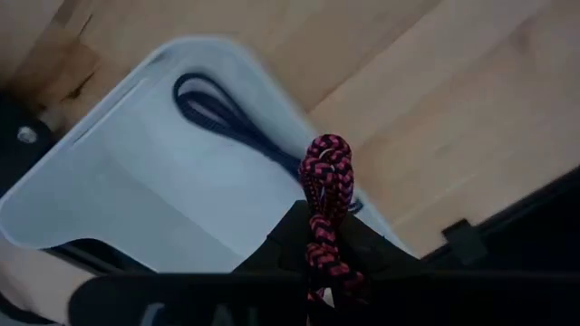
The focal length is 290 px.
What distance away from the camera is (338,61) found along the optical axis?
0.626ft

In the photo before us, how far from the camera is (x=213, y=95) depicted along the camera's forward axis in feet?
0.624

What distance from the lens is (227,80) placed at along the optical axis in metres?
0.187

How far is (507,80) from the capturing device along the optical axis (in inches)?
8.49

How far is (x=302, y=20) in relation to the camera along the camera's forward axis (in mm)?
175

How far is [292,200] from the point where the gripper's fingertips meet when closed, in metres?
0.138

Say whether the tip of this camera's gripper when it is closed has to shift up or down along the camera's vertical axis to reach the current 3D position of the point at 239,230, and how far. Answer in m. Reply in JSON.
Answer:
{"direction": "down", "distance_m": 0.037}

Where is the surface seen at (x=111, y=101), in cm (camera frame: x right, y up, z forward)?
(-11.0, 3.9, 17.8)

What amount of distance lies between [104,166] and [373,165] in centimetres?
19.8

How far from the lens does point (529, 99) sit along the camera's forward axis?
22.8 cm

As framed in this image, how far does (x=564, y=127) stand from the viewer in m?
0.248

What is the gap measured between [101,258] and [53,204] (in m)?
0.098

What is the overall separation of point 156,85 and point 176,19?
4.2 centimetres

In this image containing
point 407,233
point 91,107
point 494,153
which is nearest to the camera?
point 91,107

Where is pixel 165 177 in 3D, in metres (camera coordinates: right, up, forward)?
(-0.094, -0.008, 0.217)

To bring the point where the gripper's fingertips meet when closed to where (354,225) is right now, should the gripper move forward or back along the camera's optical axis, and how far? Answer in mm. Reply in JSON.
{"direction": "back", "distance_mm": 27}

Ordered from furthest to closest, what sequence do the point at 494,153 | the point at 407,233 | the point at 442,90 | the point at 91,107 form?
1. the point at 407,233
2. the point at 494,153
3. the point at 442,90
4. the point at 91,107

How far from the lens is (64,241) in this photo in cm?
15.4

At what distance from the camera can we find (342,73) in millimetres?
196

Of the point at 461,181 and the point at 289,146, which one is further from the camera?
the point at 461,181

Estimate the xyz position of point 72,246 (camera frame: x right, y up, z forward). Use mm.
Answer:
(-166, -62, 220)

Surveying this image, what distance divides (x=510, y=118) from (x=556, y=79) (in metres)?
0.040

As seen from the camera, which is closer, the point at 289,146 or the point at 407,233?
the point at 289,146

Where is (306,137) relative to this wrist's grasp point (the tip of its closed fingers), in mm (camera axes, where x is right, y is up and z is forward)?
(1, 40, 107)

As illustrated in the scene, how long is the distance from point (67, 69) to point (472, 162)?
0.307 m

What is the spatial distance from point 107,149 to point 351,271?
0.195 metres

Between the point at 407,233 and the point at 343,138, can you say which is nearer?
the point at 343,138
